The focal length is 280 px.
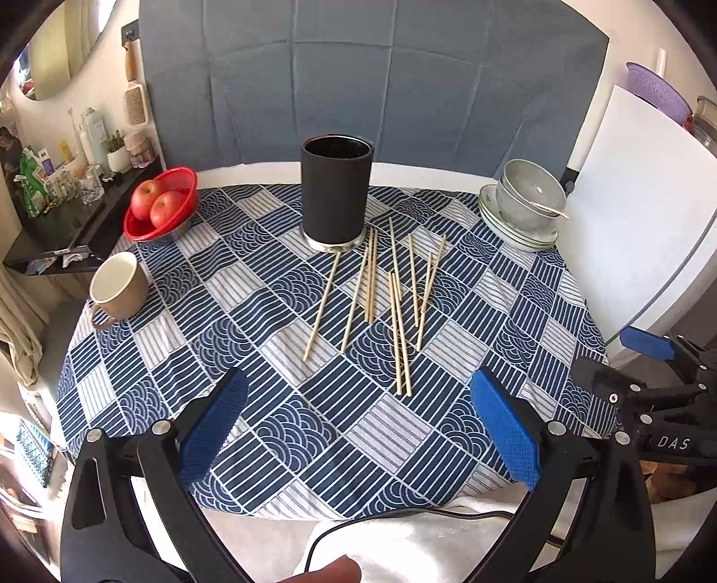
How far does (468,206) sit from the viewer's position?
1.895 ft

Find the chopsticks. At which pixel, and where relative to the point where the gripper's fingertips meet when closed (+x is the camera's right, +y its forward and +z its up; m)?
[395,321], offset (0.052, 0.246, -0.006)

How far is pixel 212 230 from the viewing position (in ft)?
1.530

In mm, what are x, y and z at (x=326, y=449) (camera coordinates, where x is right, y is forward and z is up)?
(-35, 269, -173)

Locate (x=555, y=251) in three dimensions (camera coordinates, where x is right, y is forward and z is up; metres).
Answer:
(0.466, 0.526, 0.094)

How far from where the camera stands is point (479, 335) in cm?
37.8

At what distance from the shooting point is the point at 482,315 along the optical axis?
0.401 m

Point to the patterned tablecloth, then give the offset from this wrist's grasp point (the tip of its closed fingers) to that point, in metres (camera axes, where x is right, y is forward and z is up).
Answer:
[278,431], offset (-0.089, 0.145, -0.123)

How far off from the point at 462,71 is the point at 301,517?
2.701ft

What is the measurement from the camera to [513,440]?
72mm

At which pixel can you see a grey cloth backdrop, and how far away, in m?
(372, 76), 0.464 m

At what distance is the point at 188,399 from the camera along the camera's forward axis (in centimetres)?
27.9

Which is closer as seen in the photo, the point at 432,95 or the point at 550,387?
the point at 550,387

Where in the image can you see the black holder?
[336,193]

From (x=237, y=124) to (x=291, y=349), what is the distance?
0.547m

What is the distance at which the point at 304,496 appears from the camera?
23.3 centimetres

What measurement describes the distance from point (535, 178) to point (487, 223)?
171 millimetres

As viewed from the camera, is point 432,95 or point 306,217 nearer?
point 306,217

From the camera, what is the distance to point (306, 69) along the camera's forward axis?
0.440m

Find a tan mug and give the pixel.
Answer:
[119,287]

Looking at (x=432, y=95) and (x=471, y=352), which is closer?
(x=471, y=352)

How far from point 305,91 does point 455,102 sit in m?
0.345
